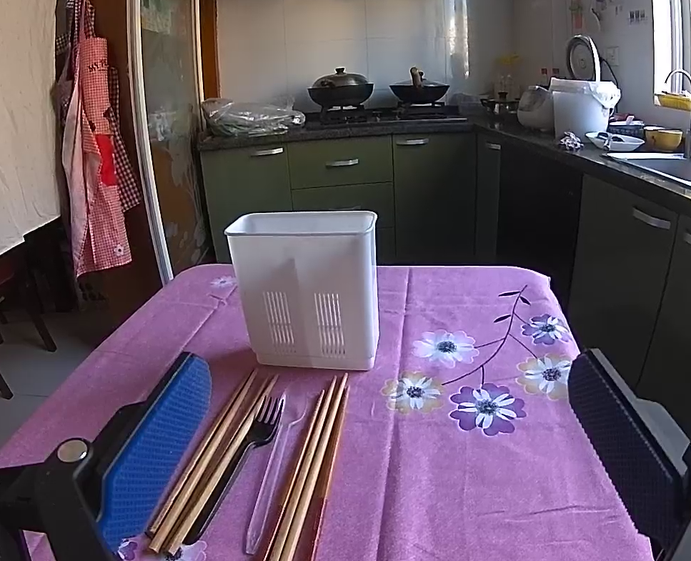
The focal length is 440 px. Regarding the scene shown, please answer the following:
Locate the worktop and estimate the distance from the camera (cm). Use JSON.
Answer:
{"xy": [459, 552], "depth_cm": 25.8}

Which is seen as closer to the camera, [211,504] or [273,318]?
[211,504]

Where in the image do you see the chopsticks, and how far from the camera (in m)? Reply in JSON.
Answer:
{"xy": [208, 451], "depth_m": 0.362}

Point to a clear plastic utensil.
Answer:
(272, 472)

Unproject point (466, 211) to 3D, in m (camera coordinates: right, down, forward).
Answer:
(0.580, -0.330, 2.047)

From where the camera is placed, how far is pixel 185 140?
1.747 metres

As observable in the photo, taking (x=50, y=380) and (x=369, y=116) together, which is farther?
(x=369, y=116)

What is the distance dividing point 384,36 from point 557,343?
2210 millimetres

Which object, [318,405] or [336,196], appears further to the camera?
[336,196]

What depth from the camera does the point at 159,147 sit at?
144.6cm

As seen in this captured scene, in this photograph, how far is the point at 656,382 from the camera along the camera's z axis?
32.83 inches

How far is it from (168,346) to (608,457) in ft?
1.737

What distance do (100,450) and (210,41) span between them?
2421 millimetres

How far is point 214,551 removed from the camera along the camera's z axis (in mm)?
270

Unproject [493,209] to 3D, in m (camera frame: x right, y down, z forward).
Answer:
(0.641, -0.305, 1.819)

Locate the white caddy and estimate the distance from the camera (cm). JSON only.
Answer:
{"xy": [304, 286], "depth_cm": 42.2}

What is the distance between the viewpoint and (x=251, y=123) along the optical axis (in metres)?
1.878

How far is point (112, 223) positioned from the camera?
1.298 m

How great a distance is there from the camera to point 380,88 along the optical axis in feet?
7.430

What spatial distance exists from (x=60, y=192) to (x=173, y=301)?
0.984 m

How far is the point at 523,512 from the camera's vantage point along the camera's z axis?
27.8cm
